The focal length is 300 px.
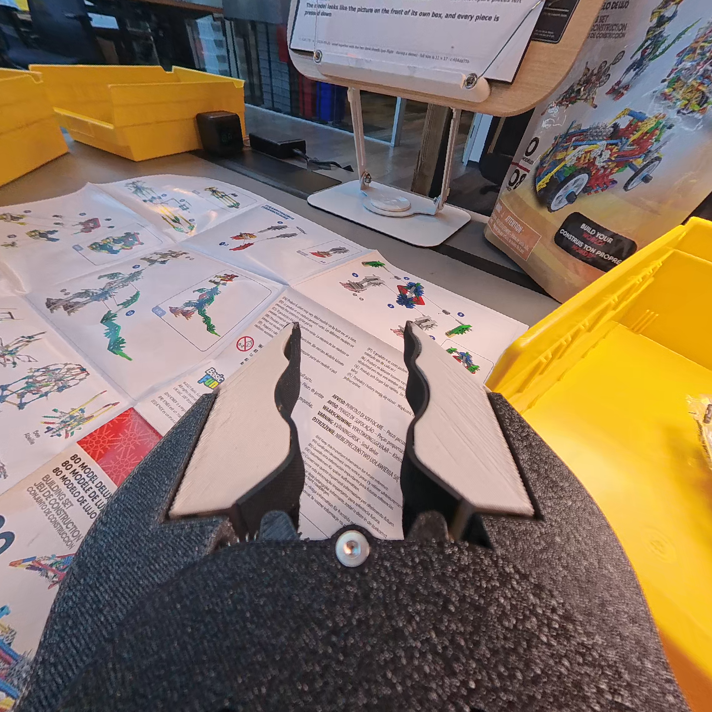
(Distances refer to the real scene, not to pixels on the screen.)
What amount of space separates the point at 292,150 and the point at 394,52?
1.144 ft

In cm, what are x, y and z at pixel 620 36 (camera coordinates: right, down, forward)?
(24.6, -29.8, 27.8)

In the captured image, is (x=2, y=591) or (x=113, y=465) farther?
(x=113, y=465)

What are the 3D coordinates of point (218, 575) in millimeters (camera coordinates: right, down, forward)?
(-22, 35, 48)

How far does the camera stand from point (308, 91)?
13.908 ft

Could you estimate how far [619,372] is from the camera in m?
0.256

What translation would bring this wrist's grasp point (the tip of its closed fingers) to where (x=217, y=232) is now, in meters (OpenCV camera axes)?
(-0.167, -0.135, 0.208)

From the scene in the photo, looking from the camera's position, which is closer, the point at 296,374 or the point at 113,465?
the point at 296,374

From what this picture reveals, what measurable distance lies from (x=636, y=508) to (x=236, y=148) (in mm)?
788

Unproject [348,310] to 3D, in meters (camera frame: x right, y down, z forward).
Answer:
(-0.007, -0.042, 0.271)

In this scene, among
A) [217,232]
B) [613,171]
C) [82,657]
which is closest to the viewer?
[82,657]

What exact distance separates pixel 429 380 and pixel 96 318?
282 millimetres

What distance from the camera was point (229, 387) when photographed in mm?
94

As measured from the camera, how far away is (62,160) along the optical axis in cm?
49.5

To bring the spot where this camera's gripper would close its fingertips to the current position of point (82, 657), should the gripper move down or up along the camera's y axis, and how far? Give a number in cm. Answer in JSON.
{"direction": "down", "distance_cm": 5.8}

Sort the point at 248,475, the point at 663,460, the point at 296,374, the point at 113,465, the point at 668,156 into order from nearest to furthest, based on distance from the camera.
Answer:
the point at 248,475 → the point at 296,374 → the point at 113,465 → the point at 663,460 → the point at 668,156

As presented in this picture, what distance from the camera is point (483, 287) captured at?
0.335m

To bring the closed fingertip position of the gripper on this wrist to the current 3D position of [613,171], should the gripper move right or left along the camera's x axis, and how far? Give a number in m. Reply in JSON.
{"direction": "right", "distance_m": 0.232}

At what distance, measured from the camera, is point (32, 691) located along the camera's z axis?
40mm

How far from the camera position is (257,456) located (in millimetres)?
72

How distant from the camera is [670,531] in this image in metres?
0.168

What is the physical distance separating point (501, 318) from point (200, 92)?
674 millimetres

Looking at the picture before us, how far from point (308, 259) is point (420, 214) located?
236 millimetres

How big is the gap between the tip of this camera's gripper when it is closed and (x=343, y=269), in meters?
0.182

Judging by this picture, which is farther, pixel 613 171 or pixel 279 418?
pixel 613 171

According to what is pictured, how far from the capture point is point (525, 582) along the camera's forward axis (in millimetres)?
47

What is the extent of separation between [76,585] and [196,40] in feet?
23.063
